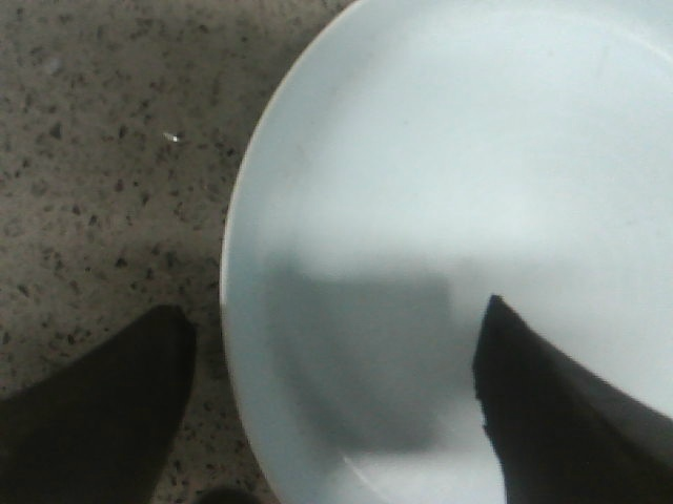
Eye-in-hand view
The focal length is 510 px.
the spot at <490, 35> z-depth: 15.1 centimetres
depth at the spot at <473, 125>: 15.3 centimetres
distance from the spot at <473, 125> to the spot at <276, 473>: 10.8 centimetres
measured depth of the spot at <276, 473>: 11.8 centimetres
